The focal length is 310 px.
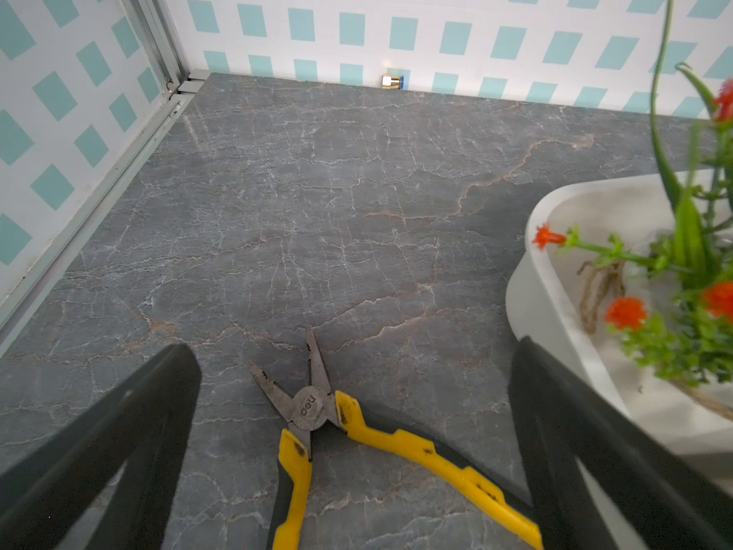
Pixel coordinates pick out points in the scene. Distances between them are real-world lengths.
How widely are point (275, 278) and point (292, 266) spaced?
1.7 centimetres

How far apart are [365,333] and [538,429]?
0.140 metres

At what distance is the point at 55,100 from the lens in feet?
0.850

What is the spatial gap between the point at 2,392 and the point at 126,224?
15.3cm

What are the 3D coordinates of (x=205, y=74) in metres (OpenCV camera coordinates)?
(-0.222, -0.259, 0.403)

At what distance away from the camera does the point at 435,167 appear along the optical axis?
34.5cm

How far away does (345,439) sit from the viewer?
177 mm

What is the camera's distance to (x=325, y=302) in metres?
0.233

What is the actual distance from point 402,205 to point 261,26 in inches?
11.34

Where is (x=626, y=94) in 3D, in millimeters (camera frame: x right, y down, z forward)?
(322, -210, 389)

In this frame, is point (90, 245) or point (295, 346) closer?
point (295, 346)

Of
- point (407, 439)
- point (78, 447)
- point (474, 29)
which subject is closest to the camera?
point (78, 447)

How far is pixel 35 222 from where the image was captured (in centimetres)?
24.8

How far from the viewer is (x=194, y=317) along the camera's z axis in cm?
22.0

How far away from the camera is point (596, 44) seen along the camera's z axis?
0.359 meters

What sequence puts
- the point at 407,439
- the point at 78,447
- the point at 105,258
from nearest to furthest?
1. the point at 78,447
2. the point at 407,439
3. the point at 105,258

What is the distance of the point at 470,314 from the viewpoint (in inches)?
9.13

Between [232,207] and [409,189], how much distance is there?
179mm

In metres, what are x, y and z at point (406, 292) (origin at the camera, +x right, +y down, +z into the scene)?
(0.031, 0.012, 0.242)

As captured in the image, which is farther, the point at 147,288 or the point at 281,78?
the point at 281,78

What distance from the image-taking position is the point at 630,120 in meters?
0.388

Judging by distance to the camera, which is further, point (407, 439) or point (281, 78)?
point (281, 78)

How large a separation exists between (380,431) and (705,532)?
140mm
